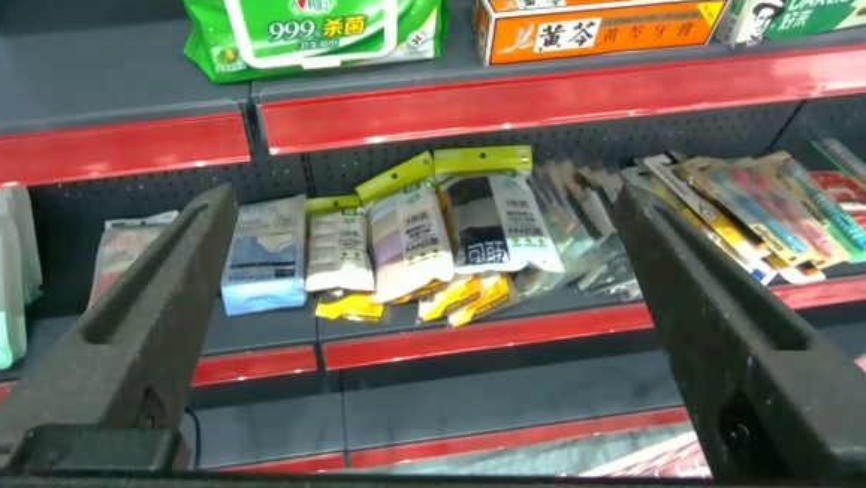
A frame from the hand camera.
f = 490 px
**Question:** Scanning sideways across the image, starting from which edge, left or right, would the green wipes pack at 295,9 turn up later?
**Answer:** right

**Question:** Placing a thin print of this photo face down on a lightbox and looking down through the paper, which side would the green wipes pack at 295,9 appear on: left or right?
**Answer:** right

